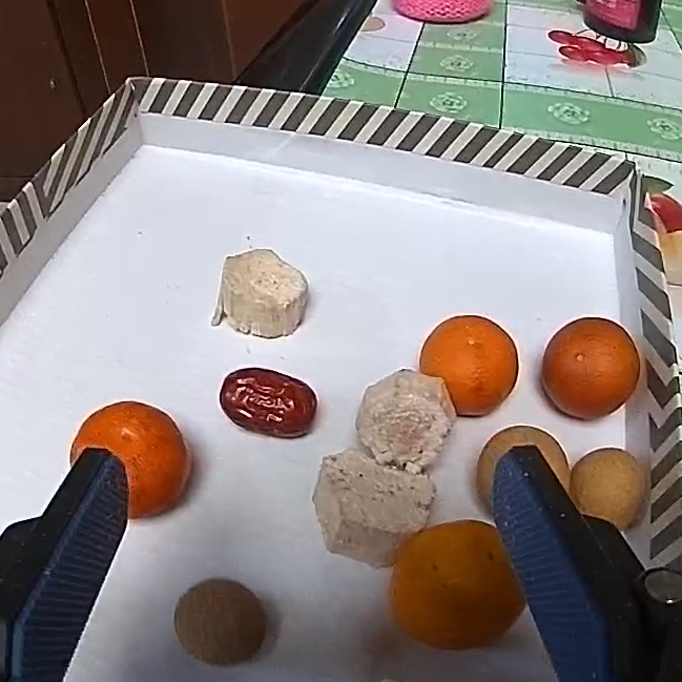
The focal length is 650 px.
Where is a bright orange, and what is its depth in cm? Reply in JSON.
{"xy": [139, 434], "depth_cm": 16.2}
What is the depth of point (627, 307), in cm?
21.7
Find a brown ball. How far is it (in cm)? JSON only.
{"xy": [221, 615], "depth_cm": 14.6}
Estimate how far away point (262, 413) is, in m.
0.183
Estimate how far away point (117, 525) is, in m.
0.108
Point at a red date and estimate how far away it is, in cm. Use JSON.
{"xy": [262, 401], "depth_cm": 18.4}
